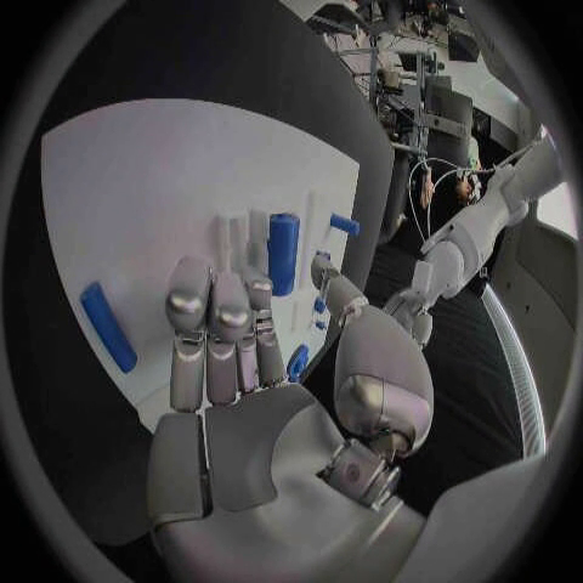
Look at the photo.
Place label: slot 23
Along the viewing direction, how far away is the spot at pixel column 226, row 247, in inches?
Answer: Close to 5.0 inches.
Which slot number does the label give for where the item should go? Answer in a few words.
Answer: Slot 23
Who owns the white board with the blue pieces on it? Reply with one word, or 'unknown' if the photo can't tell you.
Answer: Unknown
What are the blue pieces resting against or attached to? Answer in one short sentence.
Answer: The blue pieces are on a white board.
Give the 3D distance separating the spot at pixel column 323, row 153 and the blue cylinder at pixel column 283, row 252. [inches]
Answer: About 4.9 inches, straight-line.
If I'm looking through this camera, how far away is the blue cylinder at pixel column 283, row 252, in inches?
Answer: Depth: 5.4 inches.
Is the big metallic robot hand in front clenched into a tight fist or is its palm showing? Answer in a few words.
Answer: Its palm is showing.
